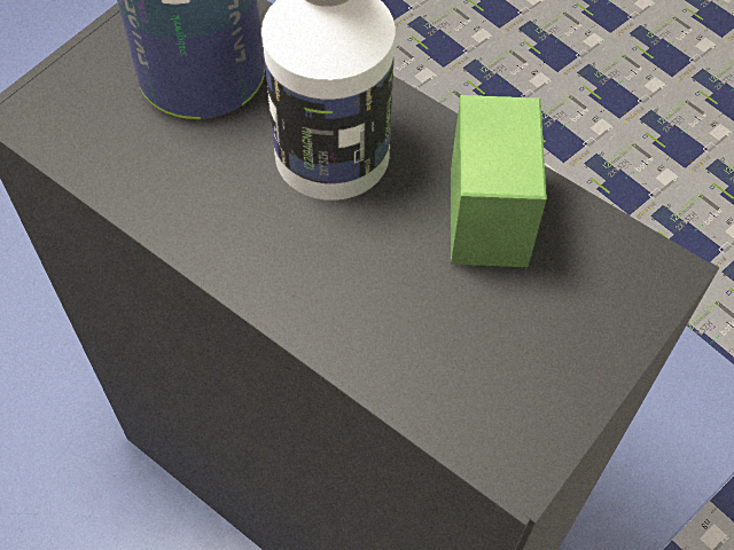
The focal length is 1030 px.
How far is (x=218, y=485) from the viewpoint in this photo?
860 mm

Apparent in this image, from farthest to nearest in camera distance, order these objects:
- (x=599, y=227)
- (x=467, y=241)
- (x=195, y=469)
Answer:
(x=195, y=469) > (x=599, y=227) > (x=467, y=241)

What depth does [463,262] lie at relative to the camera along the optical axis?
0.539 m

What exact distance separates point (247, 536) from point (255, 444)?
0.286 m

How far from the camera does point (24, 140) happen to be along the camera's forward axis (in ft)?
1.909

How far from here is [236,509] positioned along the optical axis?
88.1cm

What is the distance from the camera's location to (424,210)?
56.0 centimetres

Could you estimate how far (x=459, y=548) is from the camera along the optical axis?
55.7cm

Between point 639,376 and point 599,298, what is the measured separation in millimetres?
47

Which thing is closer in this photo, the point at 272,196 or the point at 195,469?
the point at 272,196

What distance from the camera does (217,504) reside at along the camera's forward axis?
36.39 inches

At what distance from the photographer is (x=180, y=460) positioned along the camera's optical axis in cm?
89.0

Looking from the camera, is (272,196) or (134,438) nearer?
(272,196)

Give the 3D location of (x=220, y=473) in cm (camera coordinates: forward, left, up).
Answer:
(82.2, 11.6, -15.8)

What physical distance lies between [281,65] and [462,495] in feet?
0.727

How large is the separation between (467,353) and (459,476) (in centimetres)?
6.4

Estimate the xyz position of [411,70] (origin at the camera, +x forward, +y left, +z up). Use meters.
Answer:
(2.092, -0.089, 0.414)
